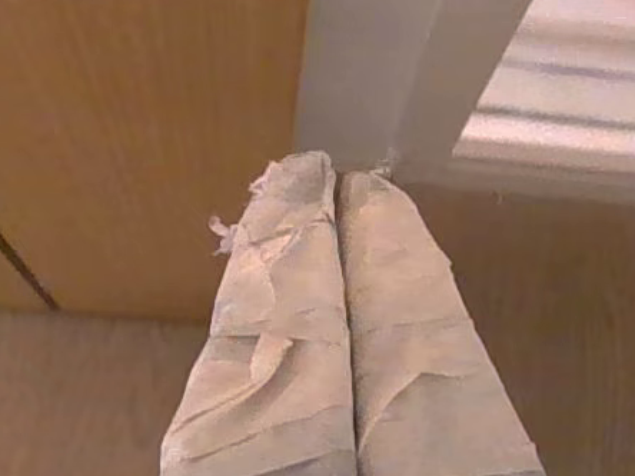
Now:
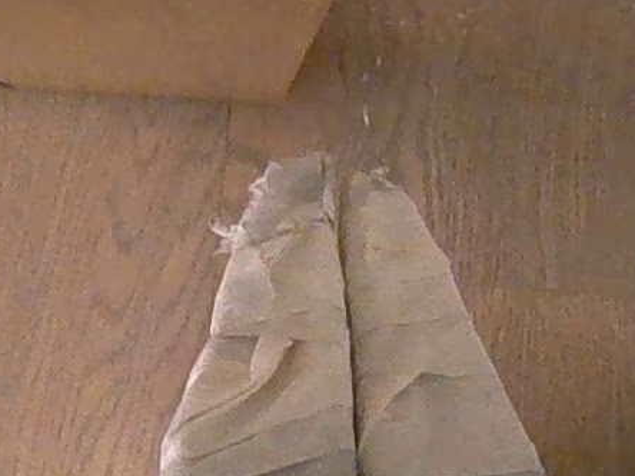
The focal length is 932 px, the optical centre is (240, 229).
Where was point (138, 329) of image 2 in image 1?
out of view
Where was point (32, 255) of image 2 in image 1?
[61, 451]
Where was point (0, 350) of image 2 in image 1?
out of view
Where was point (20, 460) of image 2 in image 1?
out of view
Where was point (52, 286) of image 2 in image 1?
out of view
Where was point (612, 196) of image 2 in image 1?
[542, 403]
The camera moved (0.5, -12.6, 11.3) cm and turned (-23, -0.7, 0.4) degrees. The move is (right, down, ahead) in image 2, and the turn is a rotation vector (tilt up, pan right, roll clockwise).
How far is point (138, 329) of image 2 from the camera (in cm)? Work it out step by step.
Same point in image 1: out of view, so can't triangulate
Estimated depth ≈ 55.3 cm
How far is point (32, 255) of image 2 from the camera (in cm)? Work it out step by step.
Same point in image 1: (61, 451)
Lens distortion: small
With the camera's turn undone = (61, 451) rotated by (23, 0.7, -0.4) degrees = (75, 72)
Disparity in y = 72 - 255 = -183 px
Pixels from centre = 72 - 229 = -157 px
Depth = (focal length · move down - pixels from centre · move ahead) / disparity = (932 · (-12.6) - (-157) · 11.3) / (-183) = (-11743.2 - (-1774.1)) / (-183) = -9969.1 / (-183) = 54.5 cm
